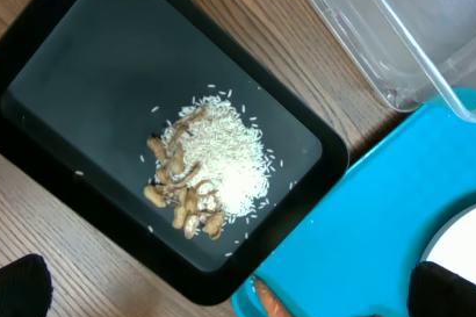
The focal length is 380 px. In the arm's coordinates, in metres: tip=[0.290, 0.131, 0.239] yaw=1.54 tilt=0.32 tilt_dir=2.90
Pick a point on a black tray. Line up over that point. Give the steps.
Black tray: pixel (112, 49)
Spot straight below the gripper: (211, 144)
Error right in the image: about -0.084 m
Error up in the image: about 0.079 m
Image right, in the arm's axes = (cos(yaw), sin(yaw)) = (cos(1.54), sin(1.54)) = (0.031, 1.000)
Image up, in the arm's axes = (-sin(yaw), cos(yaw)) = (-1.000, 0.031)
Move = error right * image right + error up * image up = -0.084 * (0.031, 1.000) + 0.079 * (-1.000, 0.031) = (-0.082, -0.082) m
Target = tip + move = (0.290, 0.131) + (-0.082, -0.082) = (0.208, 0.049) m
Distance to move = sqrt((-0.082)^2 + (-0.082)^2) = 0.116 m
Lined up already (within 0.02 m)? 0.116 >= 0.02, so no
